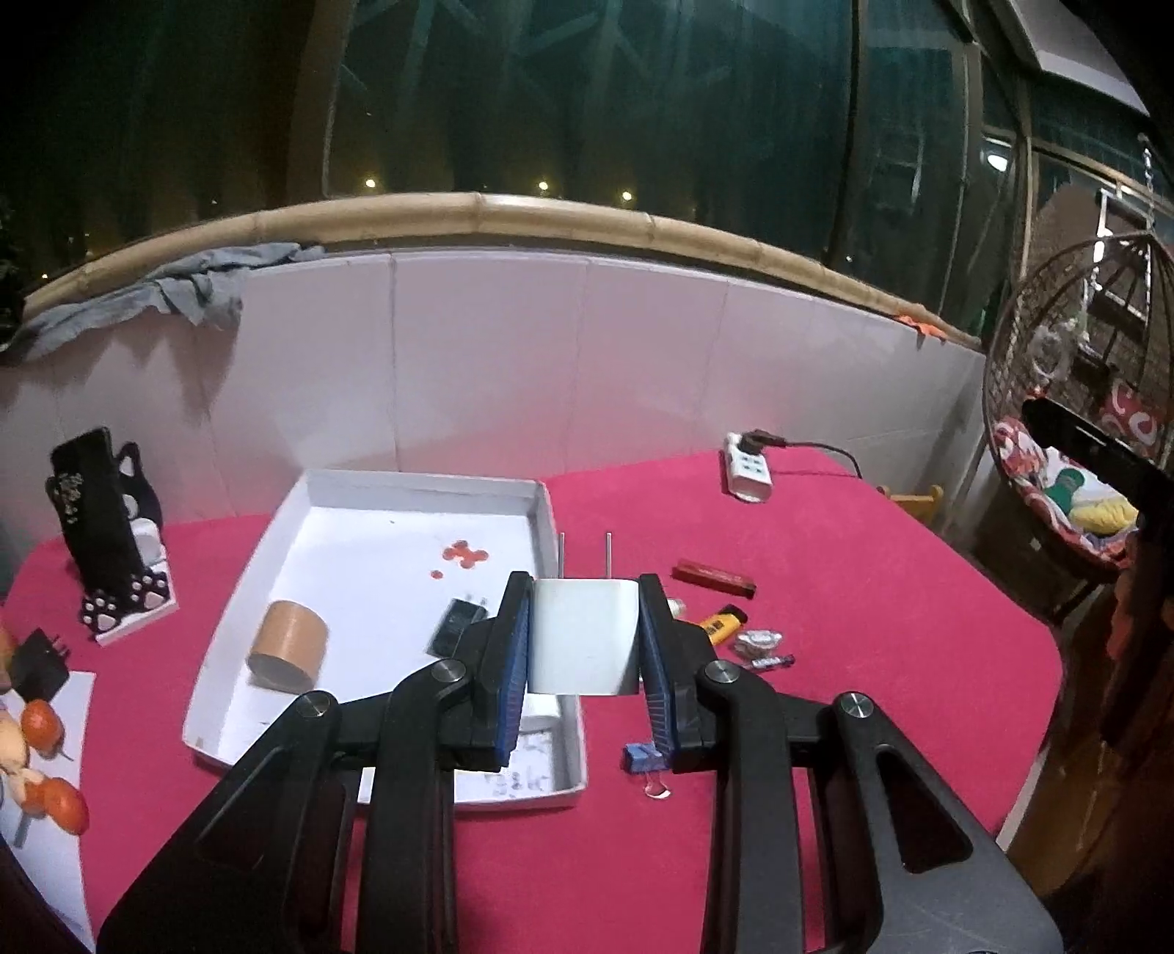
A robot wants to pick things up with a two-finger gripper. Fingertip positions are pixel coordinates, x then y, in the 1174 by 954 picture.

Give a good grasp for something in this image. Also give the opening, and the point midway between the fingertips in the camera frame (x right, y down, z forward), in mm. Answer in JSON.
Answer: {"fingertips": [[751, 664], [765, 625]], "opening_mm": 47, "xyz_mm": [146, 135, 337]}

